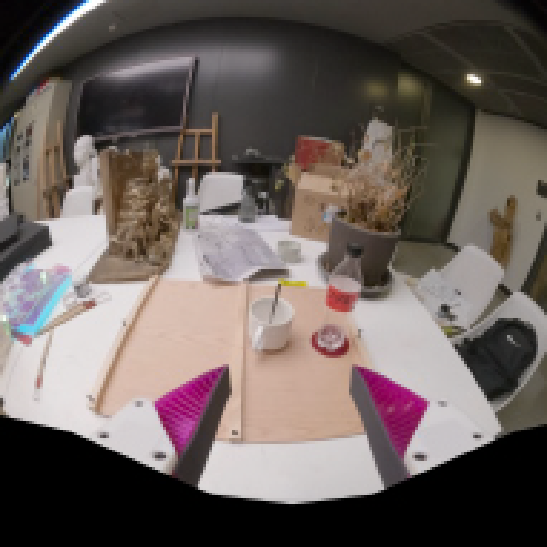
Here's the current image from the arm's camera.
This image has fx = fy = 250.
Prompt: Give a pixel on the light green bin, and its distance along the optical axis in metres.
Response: no light green bin visible

Prompt: Quick one: depth of the point at x=267, y=181? In metres, please.
Response: 2.19

Prompt: Can you see the table? Reply YES or NO.
Response: YES

